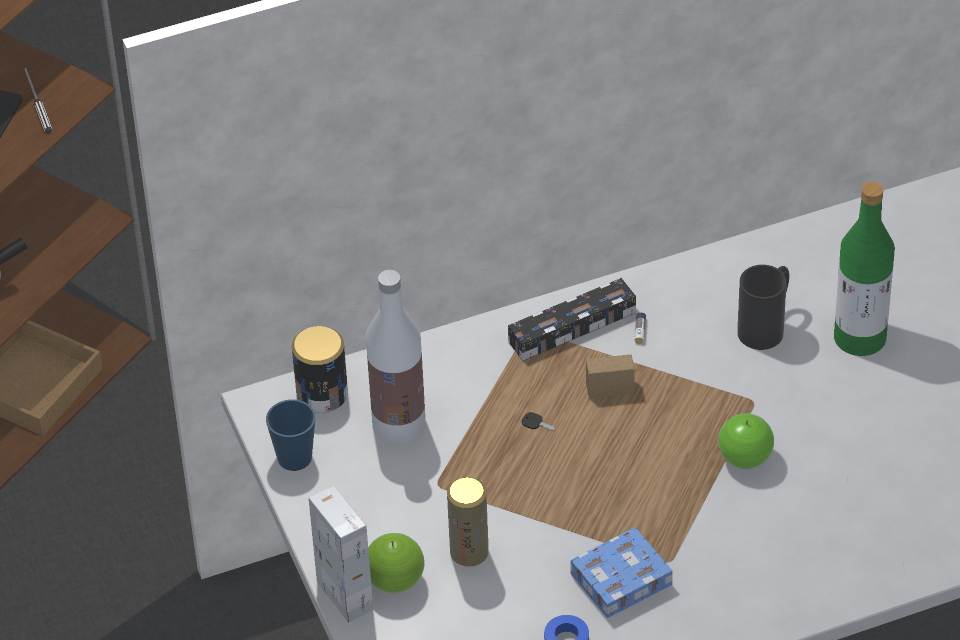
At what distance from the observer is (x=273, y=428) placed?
466.0cm

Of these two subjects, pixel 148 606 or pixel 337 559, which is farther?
pixel 148 606

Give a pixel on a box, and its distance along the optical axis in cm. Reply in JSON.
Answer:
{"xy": [621, 572], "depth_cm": 449.7}

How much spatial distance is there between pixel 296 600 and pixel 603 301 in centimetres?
91.4

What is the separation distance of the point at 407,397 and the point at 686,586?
47.3cm

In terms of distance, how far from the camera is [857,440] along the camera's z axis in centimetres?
468.7

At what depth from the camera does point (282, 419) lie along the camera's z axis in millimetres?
4669

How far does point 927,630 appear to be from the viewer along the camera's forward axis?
5.364m

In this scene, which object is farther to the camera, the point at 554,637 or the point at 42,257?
the point at 42,257

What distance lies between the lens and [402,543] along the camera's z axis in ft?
14.721

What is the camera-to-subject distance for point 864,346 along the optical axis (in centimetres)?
478.1

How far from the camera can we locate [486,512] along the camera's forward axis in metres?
4.493

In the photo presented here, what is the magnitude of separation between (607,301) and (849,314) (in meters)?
0.353

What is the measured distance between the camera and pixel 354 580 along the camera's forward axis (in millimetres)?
4436

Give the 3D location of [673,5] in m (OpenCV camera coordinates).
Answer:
(0.288, -0.468, 4.959)

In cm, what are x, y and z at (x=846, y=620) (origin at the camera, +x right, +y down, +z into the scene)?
(49.2, 40.3, 447.1)

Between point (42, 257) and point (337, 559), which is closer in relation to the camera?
point (337, 559)

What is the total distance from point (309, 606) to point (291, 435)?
34.52 inches
